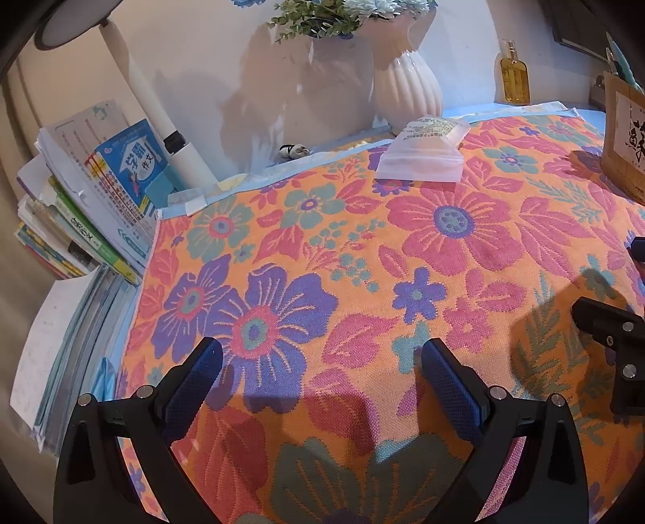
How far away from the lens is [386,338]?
0.126 m

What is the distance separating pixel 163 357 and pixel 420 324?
8.04 inches

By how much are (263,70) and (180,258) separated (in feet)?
1.023

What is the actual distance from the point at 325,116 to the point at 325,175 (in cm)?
17.1

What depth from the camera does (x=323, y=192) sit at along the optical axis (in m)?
0.249

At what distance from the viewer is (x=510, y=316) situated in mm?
102

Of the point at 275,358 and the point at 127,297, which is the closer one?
the point at 275,358

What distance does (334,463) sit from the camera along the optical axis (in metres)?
0.090

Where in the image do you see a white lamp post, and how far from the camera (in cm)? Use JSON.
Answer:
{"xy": [161, 129], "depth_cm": 28.0}

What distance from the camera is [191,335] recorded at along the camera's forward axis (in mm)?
181

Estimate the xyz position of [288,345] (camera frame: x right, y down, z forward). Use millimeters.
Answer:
(-19, 47, 145)

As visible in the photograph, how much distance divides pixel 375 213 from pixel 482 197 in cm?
9.3

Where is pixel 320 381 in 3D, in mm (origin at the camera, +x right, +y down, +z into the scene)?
(0, 60, 122)

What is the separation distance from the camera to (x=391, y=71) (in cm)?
21.7

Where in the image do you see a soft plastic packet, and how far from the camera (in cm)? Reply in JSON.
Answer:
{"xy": [423, 148], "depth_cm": 19.4}

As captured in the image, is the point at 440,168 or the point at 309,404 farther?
the point at 440,168

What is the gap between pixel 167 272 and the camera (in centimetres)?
25.7

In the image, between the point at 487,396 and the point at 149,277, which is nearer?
the point at 487,396

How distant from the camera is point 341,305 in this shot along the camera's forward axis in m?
0.151

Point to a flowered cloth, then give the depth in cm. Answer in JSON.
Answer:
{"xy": [363, 258], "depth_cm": 17.0}
